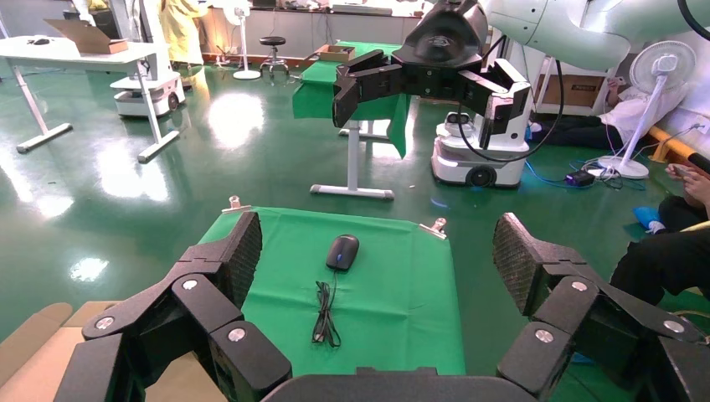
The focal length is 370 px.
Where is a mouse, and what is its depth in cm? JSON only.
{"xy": [342, 252], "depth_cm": 79.4}
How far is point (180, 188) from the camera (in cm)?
247.8
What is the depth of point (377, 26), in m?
4.396
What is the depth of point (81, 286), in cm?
173.4
